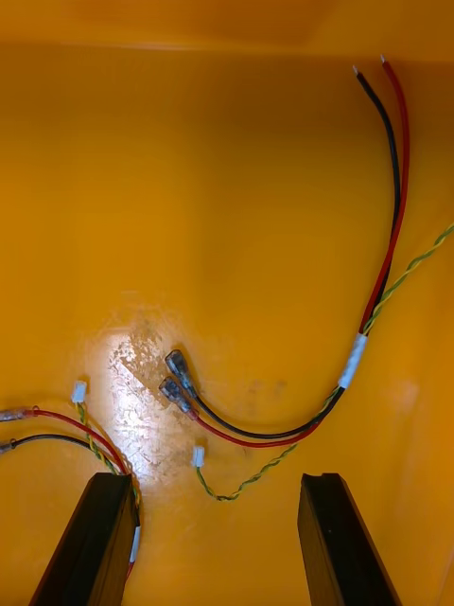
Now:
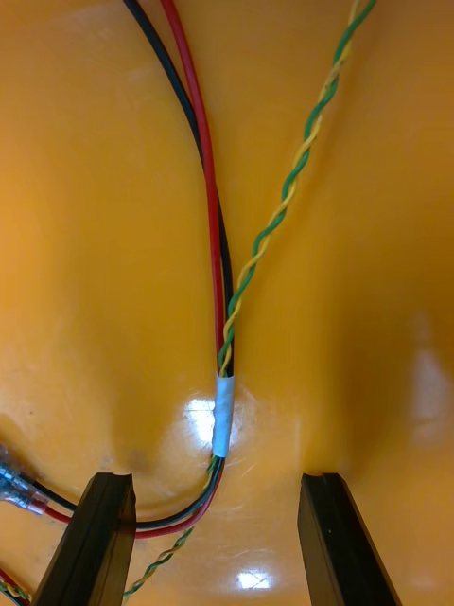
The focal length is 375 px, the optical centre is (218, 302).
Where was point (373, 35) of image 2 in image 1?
out of view
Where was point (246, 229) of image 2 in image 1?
[404, 255]
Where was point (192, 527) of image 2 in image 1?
[296, 444]
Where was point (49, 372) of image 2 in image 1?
[249, 316]
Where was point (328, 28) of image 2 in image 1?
out of view
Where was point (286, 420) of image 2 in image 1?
[385, 373]
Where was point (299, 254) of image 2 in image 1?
[426, 274]
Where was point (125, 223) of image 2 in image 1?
[340, 236]
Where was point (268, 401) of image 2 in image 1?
[379, 359]
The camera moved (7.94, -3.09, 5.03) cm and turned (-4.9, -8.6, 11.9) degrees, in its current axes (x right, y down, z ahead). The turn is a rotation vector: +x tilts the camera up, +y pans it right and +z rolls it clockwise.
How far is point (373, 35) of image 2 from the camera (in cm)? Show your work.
Match in image 1: out of view, so can't triangulate
Depth by eye ≈ 6.3 cm
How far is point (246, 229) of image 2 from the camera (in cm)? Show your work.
Match in image 1: (404, 255)
Lens distortion: small
With the camera's turn undone = (404, 255) rotated by (4.9, 8.6, -11.9) degrees = (465, 168)
Disparity in x = 465 − 246 = 219 px
Pixels from centre = 465 − 218 = 247 px
Depth = (focal length × move right − pixels from centre × move ahead) ÷ disparity = (375 × 7.94 − 247 × 5.03) ÷ 219 = (2977.5 − 1242.41) ÷ 219 = 1735.09 ÷ 219 = 7.9 cm
